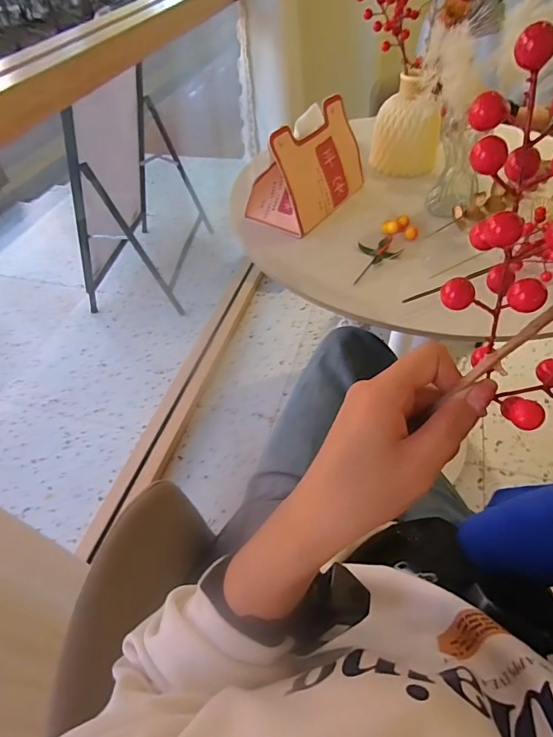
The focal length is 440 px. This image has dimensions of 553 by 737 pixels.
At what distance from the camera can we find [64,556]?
2.084 ft

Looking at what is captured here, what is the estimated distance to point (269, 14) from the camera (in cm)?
113.3

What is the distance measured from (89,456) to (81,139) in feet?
3.780

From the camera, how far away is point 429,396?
230mm

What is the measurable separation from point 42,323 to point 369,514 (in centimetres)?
174.9

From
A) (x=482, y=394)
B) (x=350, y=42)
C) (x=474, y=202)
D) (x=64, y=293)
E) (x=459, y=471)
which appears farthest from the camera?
(x=64, y=293)

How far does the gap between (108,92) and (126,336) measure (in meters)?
0.886

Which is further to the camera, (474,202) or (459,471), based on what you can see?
(459,471)

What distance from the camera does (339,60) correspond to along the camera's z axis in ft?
4.388

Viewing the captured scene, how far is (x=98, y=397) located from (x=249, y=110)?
3.284 feet

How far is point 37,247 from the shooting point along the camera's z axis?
2.008 meters

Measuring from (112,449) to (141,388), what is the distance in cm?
22.2

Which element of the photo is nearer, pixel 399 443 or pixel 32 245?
pixel 399 443

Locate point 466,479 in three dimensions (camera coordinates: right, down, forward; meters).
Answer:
(0.502, 0.293, 1.162)

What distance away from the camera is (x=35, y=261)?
75.43 inches

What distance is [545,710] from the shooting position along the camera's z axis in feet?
0.671

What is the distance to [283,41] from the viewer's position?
1.198 m

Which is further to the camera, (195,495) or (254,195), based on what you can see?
(195,495)

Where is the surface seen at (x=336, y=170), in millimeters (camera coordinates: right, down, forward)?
(96, -317, 703)

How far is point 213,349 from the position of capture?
144.9cm

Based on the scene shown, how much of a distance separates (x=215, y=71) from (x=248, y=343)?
0.856 meters

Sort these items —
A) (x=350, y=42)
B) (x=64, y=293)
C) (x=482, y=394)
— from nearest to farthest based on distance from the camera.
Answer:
(x=482, y=394) → (x=350, y=42) → (x=64, y=293)

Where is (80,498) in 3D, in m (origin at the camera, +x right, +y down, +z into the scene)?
(-0.526, 0.348, 1.177)
